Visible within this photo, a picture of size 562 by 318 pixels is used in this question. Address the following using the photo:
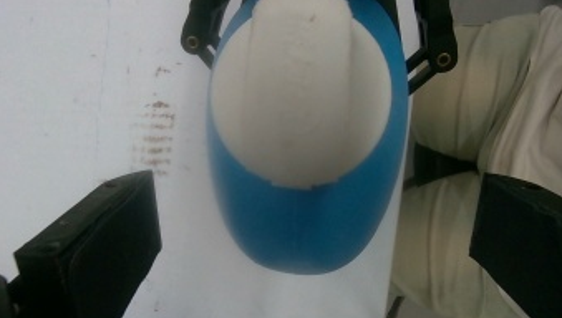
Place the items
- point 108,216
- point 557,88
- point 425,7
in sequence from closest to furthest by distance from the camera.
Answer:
point 108,216
point 425,7
point 557,88

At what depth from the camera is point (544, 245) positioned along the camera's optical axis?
75 mm

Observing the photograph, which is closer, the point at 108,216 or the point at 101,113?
the point at 108,216

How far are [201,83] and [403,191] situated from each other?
341 millimetres

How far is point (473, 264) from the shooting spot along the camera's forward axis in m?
0.42

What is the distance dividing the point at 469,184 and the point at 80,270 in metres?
0.49

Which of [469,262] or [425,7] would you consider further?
[469,262]

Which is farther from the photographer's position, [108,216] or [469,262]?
[469,262]

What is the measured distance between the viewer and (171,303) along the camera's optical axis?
0.35 metres

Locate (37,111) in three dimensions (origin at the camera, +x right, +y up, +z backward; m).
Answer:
(-0.247, 0.048, -0.361)

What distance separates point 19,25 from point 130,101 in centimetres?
13.9

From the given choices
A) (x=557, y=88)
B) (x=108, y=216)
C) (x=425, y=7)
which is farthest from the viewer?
(x=557, y=88)

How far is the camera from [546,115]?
15.38 inches

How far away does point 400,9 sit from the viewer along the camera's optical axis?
13.22 inches

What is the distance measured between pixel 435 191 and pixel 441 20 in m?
0.39

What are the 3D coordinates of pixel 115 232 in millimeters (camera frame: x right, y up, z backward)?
(-35, -15, -74)

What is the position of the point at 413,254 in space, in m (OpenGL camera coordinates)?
(0.167, -0.120, -0.453)

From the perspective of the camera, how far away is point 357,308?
0.34 m

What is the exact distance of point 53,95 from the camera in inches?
14.17

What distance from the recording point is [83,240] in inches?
2.53

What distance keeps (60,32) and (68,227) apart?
0.37m

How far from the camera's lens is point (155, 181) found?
0.35 m

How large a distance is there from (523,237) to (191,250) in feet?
1.04
